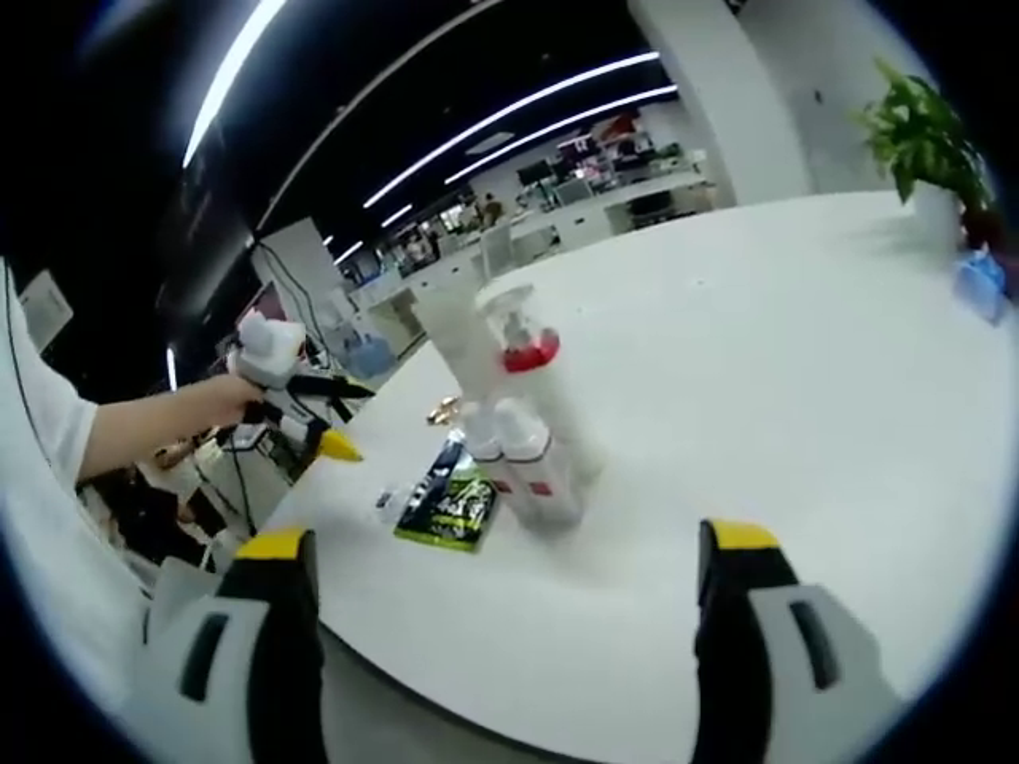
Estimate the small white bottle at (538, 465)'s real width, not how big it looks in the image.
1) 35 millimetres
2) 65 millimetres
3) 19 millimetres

1)

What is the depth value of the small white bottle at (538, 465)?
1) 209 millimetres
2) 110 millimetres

1)

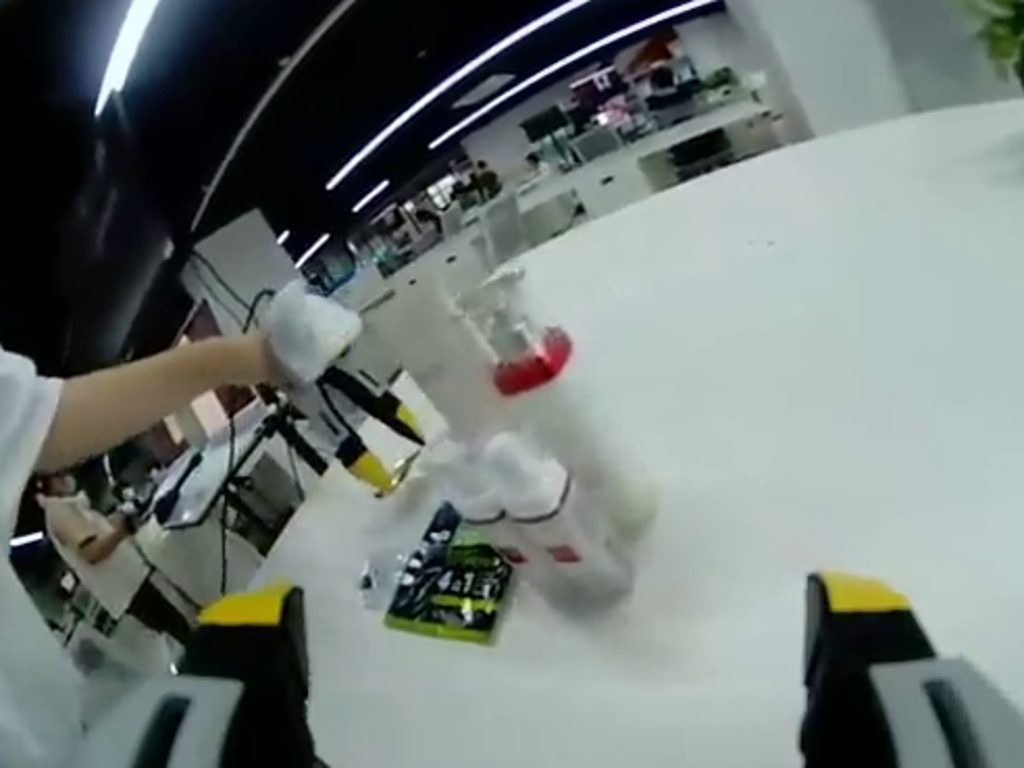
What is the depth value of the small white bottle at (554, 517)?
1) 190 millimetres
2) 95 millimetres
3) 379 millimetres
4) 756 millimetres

1)

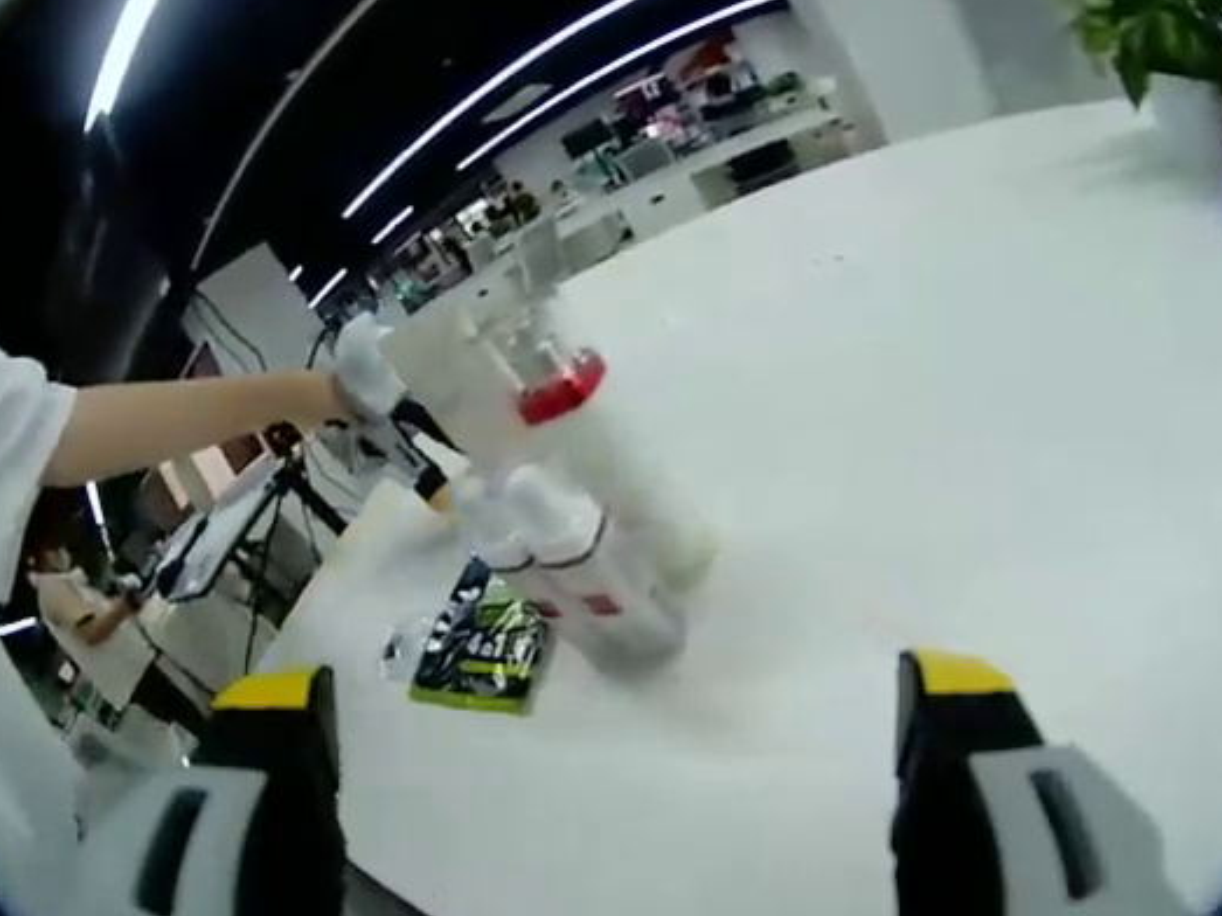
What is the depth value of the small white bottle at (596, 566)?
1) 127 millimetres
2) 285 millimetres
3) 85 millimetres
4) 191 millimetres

4)

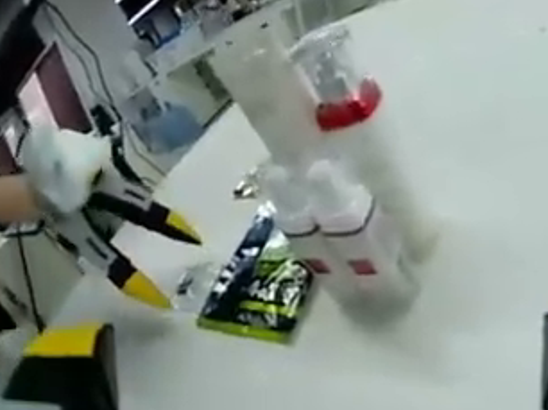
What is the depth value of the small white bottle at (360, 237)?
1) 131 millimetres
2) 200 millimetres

2)

